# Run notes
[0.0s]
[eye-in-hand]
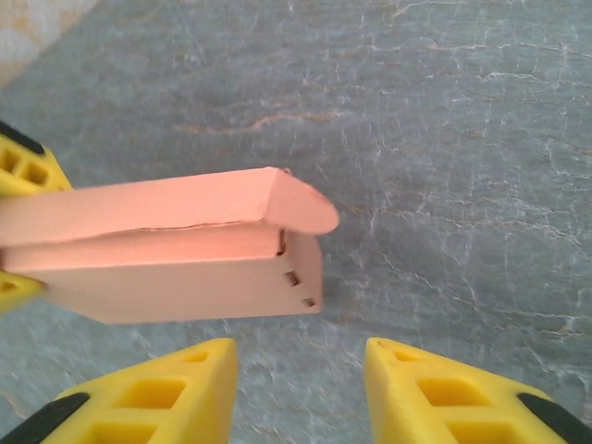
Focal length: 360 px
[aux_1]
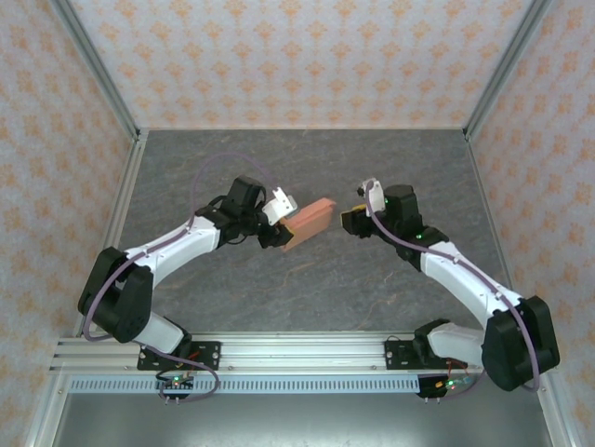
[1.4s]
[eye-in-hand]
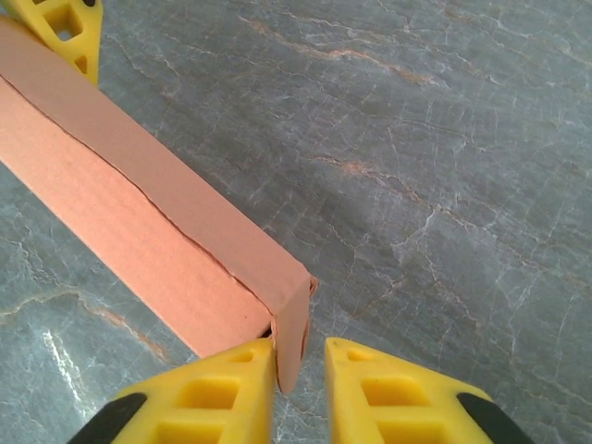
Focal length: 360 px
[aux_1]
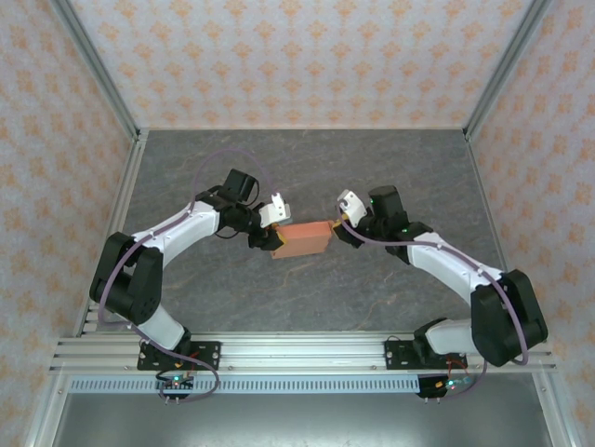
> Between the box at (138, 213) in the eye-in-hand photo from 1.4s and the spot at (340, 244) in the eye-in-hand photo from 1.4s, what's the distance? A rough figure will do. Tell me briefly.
About 15 centimetres, straight-line.
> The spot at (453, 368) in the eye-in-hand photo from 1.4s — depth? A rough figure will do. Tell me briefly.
About 20 centimetres.
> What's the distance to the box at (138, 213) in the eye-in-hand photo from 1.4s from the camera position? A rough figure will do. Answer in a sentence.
It's roughly 10 centimetres from the lens.
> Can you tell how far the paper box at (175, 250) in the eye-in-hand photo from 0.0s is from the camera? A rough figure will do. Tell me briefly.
14 centimetres from the camera.
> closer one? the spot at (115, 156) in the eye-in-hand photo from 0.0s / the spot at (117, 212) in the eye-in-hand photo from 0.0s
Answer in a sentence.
The spot at (117, 212) in the eye-in-hand photo from 0.0s sits closer.
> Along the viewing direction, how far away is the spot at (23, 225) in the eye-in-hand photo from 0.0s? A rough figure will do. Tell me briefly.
16 centimetres, roughly.
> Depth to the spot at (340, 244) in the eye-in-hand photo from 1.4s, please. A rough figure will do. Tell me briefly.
Estimated at 23 centimetres.
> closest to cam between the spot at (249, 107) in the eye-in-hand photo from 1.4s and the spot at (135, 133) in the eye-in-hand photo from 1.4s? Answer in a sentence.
The spot at (135, 133) in the eye-in-hand photo from 1.4s is closer.
